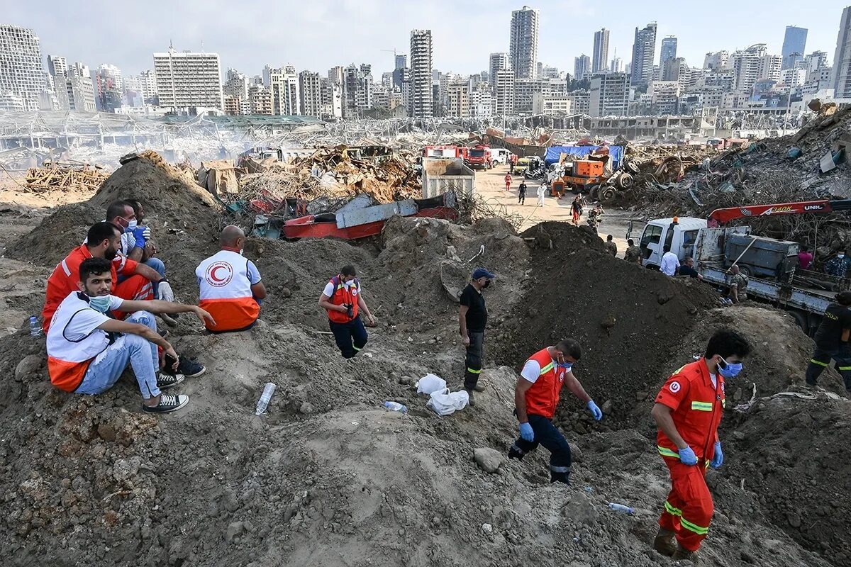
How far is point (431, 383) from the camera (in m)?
6.285
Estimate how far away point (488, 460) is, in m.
4.785
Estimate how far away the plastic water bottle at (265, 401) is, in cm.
508.4
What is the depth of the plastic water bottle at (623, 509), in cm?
480.5
